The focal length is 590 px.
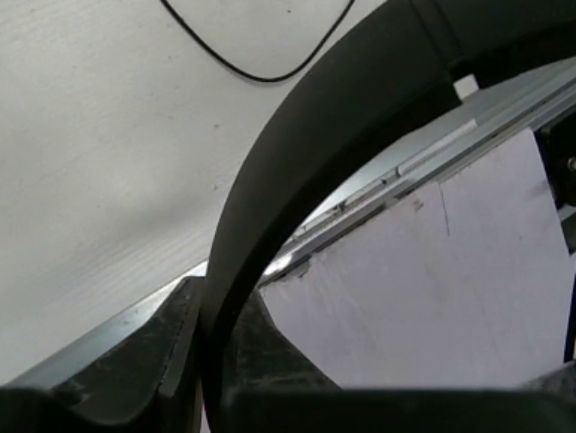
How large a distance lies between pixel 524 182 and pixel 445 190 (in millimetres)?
73

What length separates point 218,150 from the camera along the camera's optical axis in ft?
1.19

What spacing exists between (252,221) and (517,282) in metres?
0.43

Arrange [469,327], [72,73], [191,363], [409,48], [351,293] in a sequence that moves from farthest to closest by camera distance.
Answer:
1. [469,327]
2. [351,293]
3. [72,73]
4. [191,363]
5. [409,48]

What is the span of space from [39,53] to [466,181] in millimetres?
300

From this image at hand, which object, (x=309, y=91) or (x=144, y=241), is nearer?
(x=309, y=91)

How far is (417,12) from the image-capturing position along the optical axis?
78mm

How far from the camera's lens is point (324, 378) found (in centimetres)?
8.6

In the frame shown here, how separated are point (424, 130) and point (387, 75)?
35.8 cm

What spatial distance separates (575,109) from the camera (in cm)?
46.7

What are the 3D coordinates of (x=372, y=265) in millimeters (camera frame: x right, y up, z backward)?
(58, -34, -416)

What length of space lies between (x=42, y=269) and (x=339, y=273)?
0.19 metres

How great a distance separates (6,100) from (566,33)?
309mm

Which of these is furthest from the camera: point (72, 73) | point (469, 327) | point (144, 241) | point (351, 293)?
point (469, 327)

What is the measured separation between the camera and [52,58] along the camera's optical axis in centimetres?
31.8

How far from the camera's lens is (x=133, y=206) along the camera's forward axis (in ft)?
1.14

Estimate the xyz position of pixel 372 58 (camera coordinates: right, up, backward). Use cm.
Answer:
(1.1, 2.1, -8.1)

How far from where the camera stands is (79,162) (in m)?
0.33

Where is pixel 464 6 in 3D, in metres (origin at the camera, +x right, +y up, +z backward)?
(0.022, 0.026, -0.075)

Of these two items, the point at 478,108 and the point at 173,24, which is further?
the point at 478,108

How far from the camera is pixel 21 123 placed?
0.32 metres

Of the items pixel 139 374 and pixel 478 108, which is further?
pixel 478 108

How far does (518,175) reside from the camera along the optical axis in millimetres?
456
